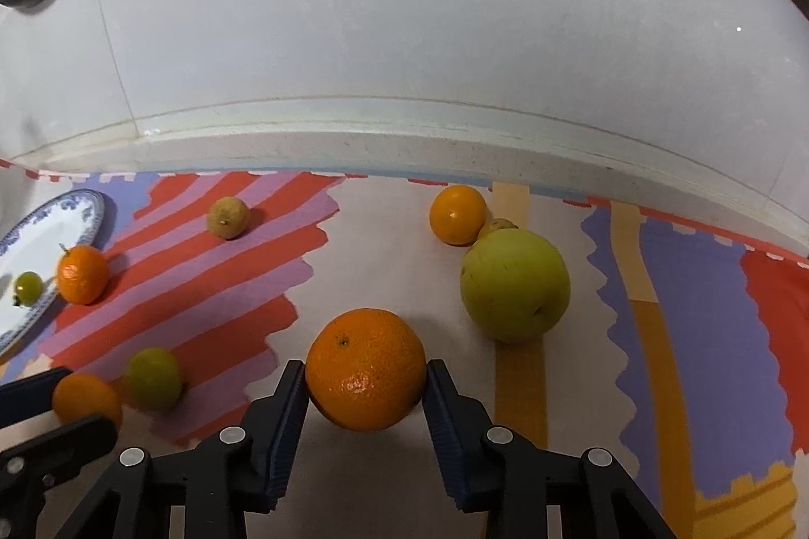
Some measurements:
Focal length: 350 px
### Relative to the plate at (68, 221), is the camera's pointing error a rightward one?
Yes.

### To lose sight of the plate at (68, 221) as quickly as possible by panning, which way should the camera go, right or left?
Right.

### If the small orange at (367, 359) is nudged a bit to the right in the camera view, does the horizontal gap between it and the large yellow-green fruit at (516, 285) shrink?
Yes.

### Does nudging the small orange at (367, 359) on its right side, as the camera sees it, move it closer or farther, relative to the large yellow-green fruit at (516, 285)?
Farther.

